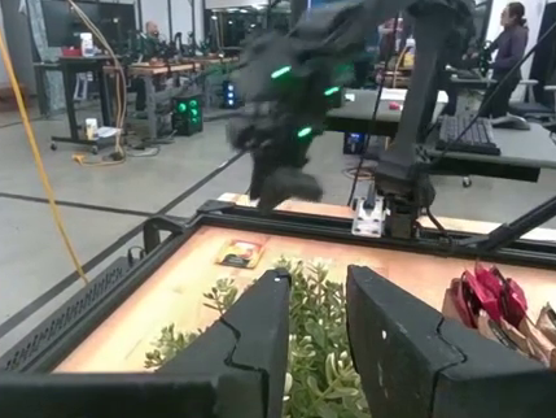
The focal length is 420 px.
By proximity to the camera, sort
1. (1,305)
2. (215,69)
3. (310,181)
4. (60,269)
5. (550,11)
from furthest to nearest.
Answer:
(215,69) > (550,11) > (60,269) > (1,305) > (310,181)

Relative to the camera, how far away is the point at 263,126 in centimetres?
49.3

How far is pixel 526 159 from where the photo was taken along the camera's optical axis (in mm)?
1050

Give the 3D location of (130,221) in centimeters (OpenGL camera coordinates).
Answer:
(-102.1, -8.5, -288.7)

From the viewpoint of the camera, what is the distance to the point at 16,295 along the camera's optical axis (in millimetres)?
2042

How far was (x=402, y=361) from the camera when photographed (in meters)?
0.069

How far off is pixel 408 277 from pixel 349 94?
3.045 feet

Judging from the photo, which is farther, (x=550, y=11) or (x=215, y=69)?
(x=215, y=69)

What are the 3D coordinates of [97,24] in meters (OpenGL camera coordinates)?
(-1.901, 1.948, -4.353)

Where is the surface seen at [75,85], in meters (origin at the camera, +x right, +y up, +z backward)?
(-2.137, 1.308, -4.373)

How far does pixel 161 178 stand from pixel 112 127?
1.302m

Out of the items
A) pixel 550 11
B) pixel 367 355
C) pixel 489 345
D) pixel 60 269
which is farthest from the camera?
pixel 550 11

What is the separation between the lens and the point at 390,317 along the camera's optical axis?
7.4cm

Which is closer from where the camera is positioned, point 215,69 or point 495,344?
point 495,344

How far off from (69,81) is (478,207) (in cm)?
403.5

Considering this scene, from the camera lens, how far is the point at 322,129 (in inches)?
20.68

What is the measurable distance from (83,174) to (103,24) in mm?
1791

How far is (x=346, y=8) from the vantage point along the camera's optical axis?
18.94 inches

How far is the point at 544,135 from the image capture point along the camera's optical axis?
4.228 feet

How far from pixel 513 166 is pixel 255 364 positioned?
1174mm

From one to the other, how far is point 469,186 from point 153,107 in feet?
11.231

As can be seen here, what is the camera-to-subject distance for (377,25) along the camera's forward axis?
538 mm

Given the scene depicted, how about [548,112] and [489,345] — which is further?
[548,112]
